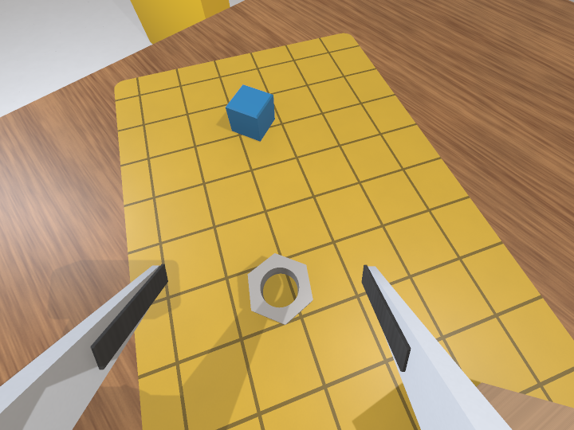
- is the nut at pixel (273, 269) more distant from the lens than the spot at pixel (20, 26)
= No.
- the camera and the spot at pixel (211, 338) more than 9 inches apart?
= No.
- Relative to the camera, is the spot at pixel (151, 364) nearer than the block at pixel (251, 112)?
= Yes.
- How far from the camera would you say the spot at pixel (492, 302) is, in inches? A rough figure will do. Leave out the unit.
= 7
- What distance is the spot at pixel (459, 153) from the camera at, in inches? A rough figure will do. Leave out the unit.
= 9
